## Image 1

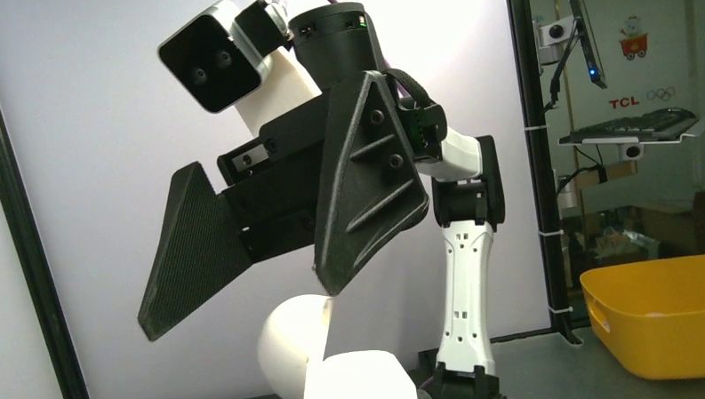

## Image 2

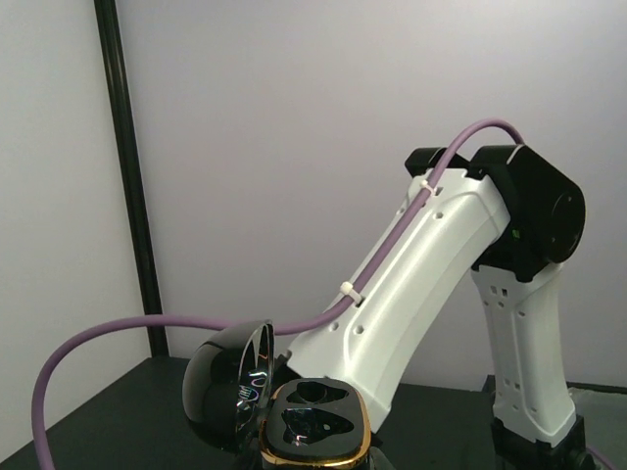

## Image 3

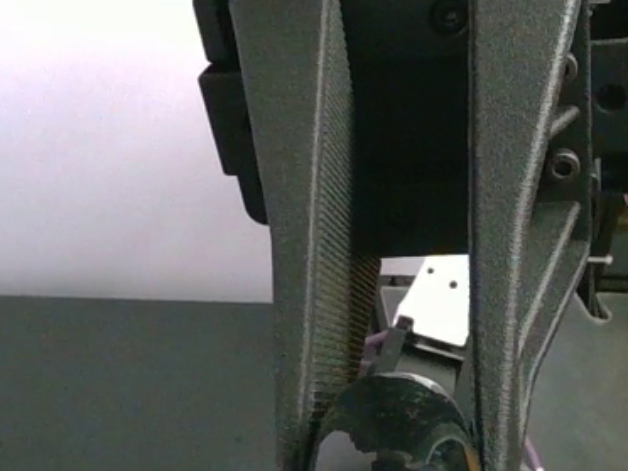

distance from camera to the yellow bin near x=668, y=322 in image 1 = 21.3 inches.
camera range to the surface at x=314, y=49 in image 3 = 5.1 inches.
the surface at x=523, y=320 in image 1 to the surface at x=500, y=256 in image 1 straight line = 5.8 inches.
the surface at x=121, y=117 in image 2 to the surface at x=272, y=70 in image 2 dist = 13.4 inches.
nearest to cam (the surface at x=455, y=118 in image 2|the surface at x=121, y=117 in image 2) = The surface at x=455, y=118 in image 2.
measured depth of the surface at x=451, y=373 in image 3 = 17.8 inches.
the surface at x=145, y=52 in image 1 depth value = 29.0 inches.
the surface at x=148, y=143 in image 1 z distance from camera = 29.8 inches.
